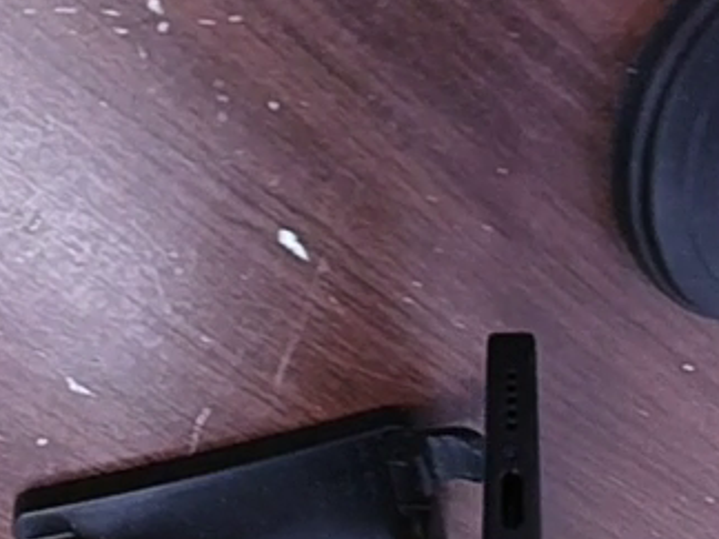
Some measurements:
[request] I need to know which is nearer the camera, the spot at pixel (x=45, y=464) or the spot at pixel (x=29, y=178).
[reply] the spot at pixel (x=29, y=178)
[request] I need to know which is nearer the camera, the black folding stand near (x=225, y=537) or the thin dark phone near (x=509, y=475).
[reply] the thin dark phone
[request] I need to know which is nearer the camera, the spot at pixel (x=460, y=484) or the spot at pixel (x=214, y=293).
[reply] the spot at pixel (x=214, y=293)
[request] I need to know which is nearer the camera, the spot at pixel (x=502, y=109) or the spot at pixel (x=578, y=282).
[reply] the spot at pixel (x=502, y=109)
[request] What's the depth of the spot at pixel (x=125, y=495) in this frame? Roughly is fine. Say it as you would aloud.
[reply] eighteen centimetres
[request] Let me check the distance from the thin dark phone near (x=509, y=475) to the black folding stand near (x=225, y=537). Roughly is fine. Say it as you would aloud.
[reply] twelve centimetres
